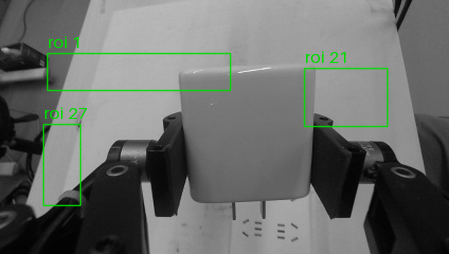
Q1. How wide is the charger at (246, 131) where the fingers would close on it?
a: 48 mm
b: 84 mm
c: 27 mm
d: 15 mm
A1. a

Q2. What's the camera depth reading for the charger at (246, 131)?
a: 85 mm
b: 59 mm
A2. a

